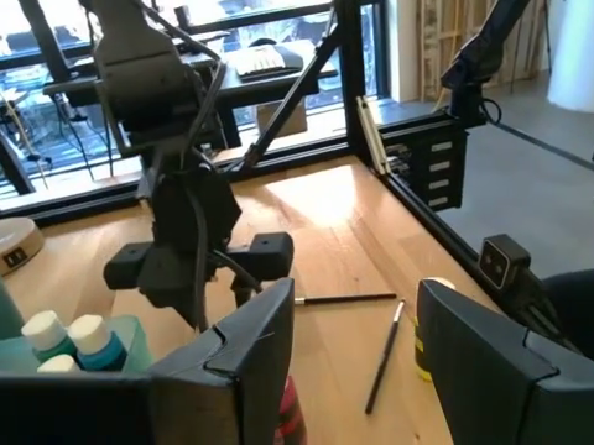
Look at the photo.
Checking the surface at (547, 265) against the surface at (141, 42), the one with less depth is the surface at (141, 42).
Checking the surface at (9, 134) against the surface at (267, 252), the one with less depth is the surface at (267, 252).
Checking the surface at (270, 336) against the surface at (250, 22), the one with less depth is the surface at (270, 336).
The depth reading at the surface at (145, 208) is 73.1 cm.
